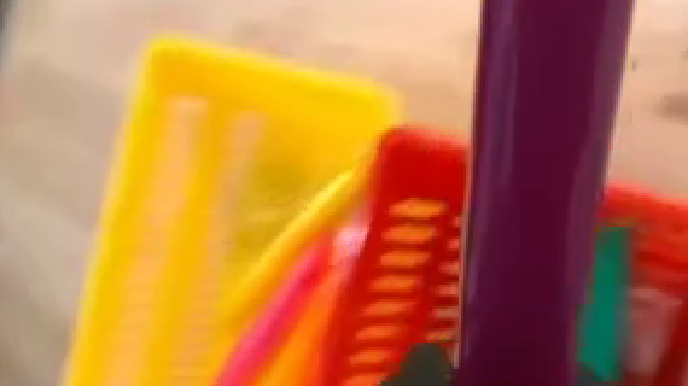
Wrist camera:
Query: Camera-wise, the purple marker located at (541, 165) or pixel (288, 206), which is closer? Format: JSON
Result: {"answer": "purple marker located at (541, 165)"}
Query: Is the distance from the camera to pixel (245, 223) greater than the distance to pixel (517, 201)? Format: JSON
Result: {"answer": true}
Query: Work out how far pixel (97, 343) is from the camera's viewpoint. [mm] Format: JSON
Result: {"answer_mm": 282}
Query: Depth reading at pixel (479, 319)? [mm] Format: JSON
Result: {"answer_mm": 69}
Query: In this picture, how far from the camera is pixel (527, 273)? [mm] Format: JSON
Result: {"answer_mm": 65}
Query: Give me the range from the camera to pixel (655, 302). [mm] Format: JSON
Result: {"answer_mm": 196}
